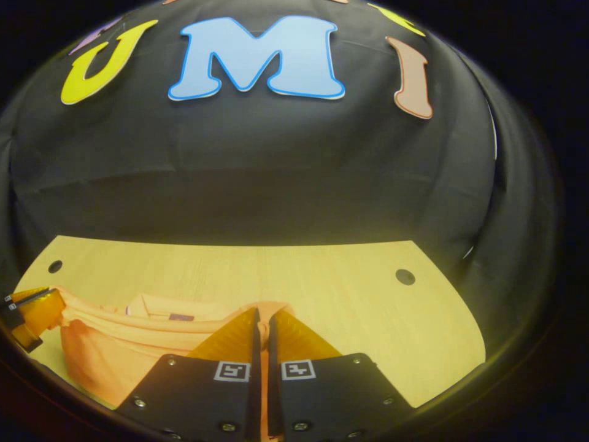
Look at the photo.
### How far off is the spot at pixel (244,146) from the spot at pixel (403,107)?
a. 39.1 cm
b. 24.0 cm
a.

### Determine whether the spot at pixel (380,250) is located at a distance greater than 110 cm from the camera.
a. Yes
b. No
b.

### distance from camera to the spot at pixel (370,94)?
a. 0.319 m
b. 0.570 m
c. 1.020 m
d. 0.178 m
a.

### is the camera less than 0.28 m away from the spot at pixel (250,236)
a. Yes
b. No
b.

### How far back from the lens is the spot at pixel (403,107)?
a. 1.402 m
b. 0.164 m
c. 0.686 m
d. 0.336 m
d.

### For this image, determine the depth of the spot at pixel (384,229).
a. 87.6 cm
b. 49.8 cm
b.

